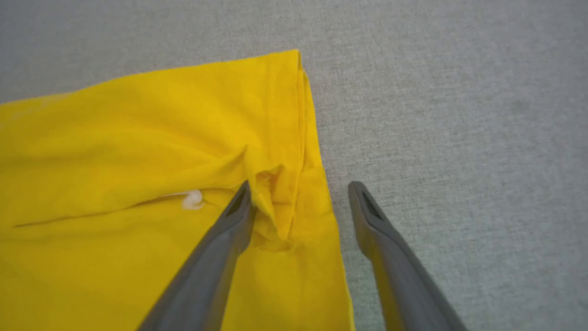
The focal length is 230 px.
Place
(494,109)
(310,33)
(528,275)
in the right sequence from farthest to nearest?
(310,33)
(494,109)
(528,275)

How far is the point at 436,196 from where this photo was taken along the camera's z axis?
10.6 centimetres

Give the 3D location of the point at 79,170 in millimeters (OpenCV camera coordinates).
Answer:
(-116, 3, 122)

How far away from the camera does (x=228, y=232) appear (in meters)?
0.080

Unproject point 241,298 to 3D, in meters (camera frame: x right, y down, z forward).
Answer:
(-0.023, 0.059, 0.102)

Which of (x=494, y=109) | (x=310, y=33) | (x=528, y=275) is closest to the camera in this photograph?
(x=528, y=275)

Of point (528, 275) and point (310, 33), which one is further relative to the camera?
point (310, 33)

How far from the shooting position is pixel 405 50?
0.130m

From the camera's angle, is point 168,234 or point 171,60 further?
point 171,60

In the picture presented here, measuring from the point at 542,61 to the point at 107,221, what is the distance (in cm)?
25.2

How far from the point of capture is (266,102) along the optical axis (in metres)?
0.117

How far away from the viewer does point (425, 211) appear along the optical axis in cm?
10.5

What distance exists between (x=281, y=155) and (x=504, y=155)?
10.8 cm

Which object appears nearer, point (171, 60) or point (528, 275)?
point (528, 275)

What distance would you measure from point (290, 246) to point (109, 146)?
107 mm

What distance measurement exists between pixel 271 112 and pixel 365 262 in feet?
0.272

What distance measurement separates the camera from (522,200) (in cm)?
10.3

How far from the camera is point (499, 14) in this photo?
13.4cm

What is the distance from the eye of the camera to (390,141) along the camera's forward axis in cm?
11.5

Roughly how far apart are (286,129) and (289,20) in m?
0.081

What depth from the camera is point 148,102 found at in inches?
4.78

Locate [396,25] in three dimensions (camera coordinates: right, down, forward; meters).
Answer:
(0.062, -0.084, 0.136)

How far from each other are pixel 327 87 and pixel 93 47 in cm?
17.1
